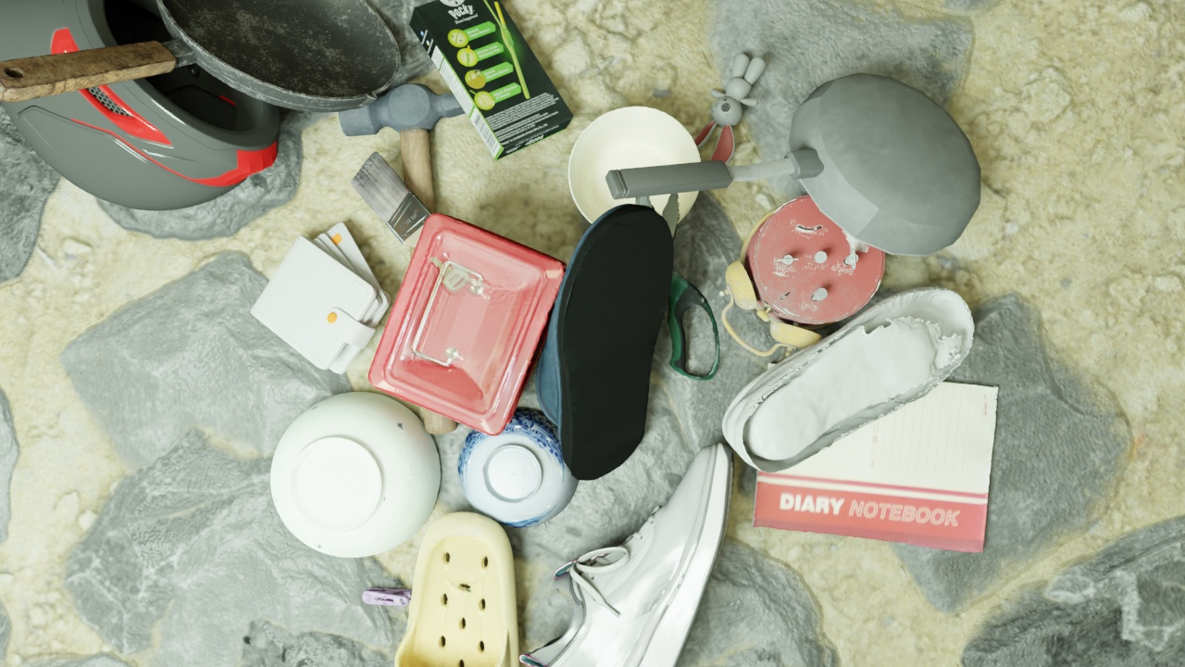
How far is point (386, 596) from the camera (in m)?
0.772
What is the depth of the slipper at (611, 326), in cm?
71.0
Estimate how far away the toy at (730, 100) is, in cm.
77.5
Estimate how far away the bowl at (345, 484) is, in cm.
76.2
